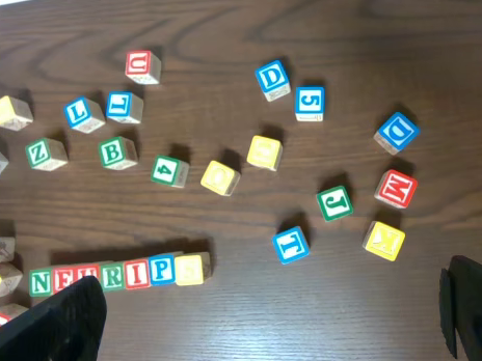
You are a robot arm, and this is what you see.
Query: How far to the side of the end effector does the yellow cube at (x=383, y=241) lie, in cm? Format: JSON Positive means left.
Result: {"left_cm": -11.7}
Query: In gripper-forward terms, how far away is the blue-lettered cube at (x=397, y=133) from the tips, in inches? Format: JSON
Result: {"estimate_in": 10.1}
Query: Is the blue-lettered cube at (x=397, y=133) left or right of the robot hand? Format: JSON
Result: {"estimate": "right"}
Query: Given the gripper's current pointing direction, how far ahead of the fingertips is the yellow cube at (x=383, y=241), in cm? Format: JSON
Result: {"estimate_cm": 20.4}
